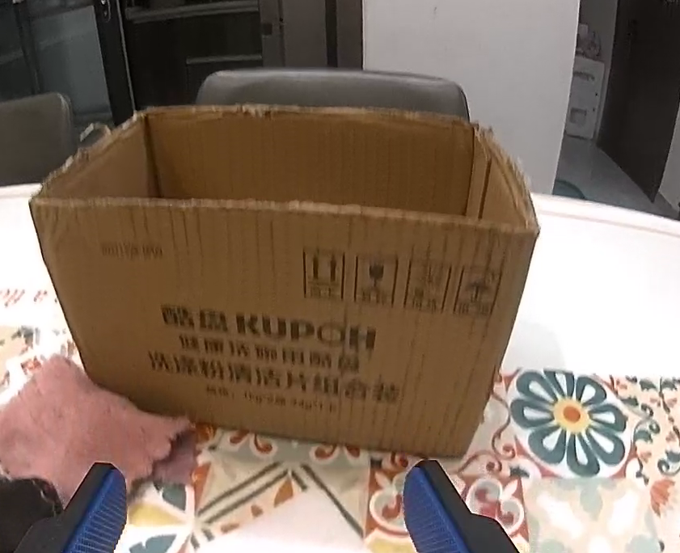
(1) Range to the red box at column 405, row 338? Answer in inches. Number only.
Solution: no red box in view
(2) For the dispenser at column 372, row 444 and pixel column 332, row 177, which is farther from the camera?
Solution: no dispenser visible
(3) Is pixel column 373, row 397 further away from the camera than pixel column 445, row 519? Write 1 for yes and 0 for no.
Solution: 1
